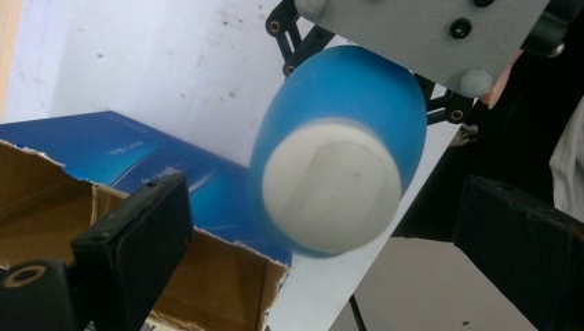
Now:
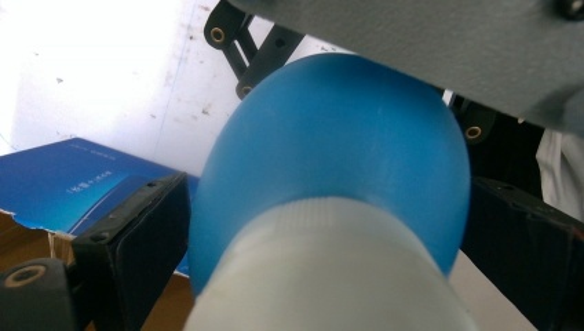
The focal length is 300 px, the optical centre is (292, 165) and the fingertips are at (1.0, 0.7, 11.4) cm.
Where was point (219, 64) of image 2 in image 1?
[249, 50]
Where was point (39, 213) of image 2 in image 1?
[84, 168]
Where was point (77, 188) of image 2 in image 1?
[115, 152]
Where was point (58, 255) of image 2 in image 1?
[98, 205]
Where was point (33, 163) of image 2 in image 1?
[75, 127]
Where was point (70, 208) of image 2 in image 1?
[110, 168]
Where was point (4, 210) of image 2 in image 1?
[55, 161]
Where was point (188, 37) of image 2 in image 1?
[222, 23]
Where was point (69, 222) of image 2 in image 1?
[110, 178]
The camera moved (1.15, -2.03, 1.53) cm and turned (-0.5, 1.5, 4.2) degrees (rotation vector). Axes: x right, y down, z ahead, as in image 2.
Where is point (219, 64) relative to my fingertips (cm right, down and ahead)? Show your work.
In image 1: (249, 50)
Lens distortion: small, but the parallax is too slight for a reliable depth
Depth by eye ≈ 31.5 cm
Right of the camera = (x − centre x) × depth / focal length = (219 − 292) × 31.5 / 300 = -7.7 cm
Down from the camera = (y − centre y) × depth / focal length = (64 − 165) × 31.5 / 300 = -10.6 cm
From the fingertips = (right, down, depth) − fingertips = (-7.7, -10.6, 31.5) − (1.0, 0.7, 11.4) = (-8.7, -11.3, 20.1) cm
Between the fingers? no
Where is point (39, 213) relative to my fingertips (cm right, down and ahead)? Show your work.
In image 1: (84, 168)
Lens distortion: small
With the camera's turn undone = (84, 168) rotated by (0.5, -1.5, -4.2) degrees = (73, 181)
Disparity in x = 73 − 39 = 34 px
Pixels from centre = 73 − 292 = -219 px
Depth = (focal length × move right − pixels from centre × move ahead) / disparity = (300 × 1.15 − (-219) × 1.53) / 34 = (345 − (-335.07)) / 34 = 680.07 / 34 = 20.0 cm
Right of the camera ≈ -17.1 cm
Down from the camera ≈ 3.2 cm
From the fingertips = (right, down, depth) − fingertips = (-17.1, 3.2, 20.0) − (1.0, 0.7, 11.4) = (-18.1, 2.5, 8.6) cm
Between the fingers? no
